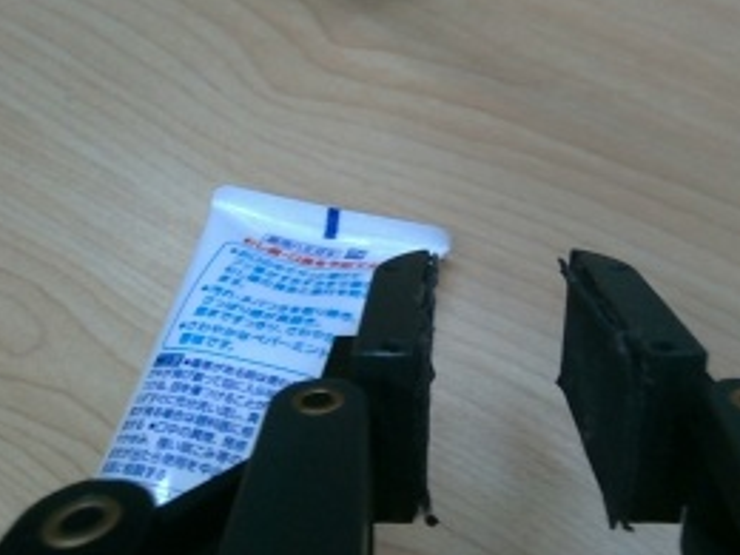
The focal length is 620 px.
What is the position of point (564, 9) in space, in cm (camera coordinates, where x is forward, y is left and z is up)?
(19.1, -6.3, 8.7)

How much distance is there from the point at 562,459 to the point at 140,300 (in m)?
0.11

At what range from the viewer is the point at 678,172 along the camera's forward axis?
0.16 metres

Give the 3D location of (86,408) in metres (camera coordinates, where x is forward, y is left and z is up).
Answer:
(0.152, 0.064, -0.030)

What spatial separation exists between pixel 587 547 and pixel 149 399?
98 millimetres

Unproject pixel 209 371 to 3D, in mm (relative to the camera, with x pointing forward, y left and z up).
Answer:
(143, 35, -21)

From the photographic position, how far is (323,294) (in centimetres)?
14.8

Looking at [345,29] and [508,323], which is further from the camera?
[345,29]

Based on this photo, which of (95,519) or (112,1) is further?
(112,1)

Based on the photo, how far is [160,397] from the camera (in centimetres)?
14.1

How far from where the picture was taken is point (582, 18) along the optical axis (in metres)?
0.19

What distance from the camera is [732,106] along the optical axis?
6.57 inches

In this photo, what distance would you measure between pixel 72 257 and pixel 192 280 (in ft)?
0.12

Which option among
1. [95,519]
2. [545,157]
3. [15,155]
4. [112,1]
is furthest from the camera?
[112,1]

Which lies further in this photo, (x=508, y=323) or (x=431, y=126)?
(x=431, y=126)

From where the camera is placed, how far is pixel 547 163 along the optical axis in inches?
6.54

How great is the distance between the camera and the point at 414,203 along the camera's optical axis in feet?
0.54

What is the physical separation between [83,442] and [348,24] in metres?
0.14

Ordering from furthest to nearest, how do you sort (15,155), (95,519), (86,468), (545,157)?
(15,155) > (545,157) > (86,468) > (95,519)

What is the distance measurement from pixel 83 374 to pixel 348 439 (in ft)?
0.37

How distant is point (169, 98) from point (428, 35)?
0.08m

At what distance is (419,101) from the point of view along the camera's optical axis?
181 mm

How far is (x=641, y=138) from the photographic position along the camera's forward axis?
0.17 m
